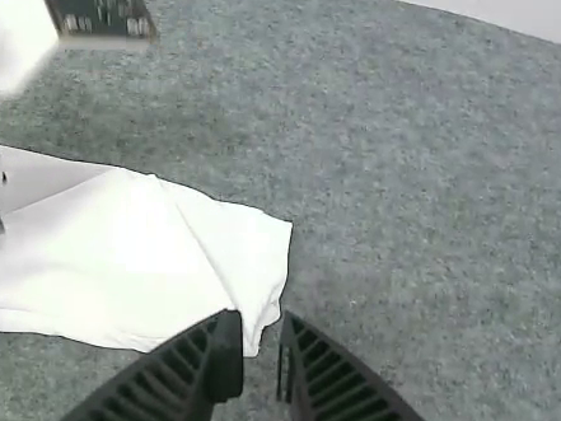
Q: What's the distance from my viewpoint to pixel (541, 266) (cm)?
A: 42.1 cm.
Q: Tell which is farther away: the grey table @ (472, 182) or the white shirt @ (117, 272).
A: The grey table.
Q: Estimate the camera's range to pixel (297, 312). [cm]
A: 34.1 cm.
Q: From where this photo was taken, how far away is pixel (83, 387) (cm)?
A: 28.5 cm.
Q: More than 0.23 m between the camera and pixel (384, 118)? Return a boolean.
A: True
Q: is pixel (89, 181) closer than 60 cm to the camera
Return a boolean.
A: True
